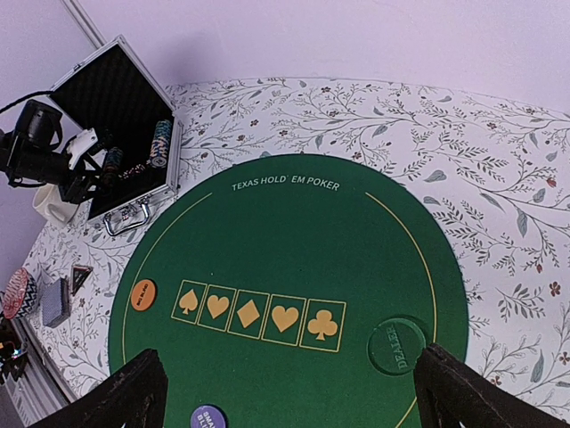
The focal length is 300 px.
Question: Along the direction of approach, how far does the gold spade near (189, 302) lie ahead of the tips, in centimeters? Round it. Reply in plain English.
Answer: The approach-axis offset between the TCP and the gold spade near (189, 302) is 23 centimeters.

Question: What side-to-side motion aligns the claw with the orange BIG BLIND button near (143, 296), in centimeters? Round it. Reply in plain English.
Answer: Lining my fingers up with the orange BIG BLIND button near (143, 296) takes a sideways move of 21 centimeters to the left.

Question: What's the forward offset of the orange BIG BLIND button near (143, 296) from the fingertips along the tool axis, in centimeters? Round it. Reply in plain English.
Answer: Moving straight along its axis, the tool tip reaches the level of the orange BIG BLIND button near (143, 296) after 25 centimeters.

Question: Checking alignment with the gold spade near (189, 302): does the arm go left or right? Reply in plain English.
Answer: To bring the tool in line with the gold spade near (189, 302), nudge it left.

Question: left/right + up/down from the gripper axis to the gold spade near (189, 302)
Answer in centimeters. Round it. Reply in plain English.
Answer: Aligning the claw with the gold spade near (189, 302) in gripper coordinates takes 13 centimeters to the left and 18 centimeters down.

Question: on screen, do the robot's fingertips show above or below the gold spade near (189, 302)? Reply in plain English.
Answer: The robot's fingertips appear below the gold spade near (189, 302) in the picture.

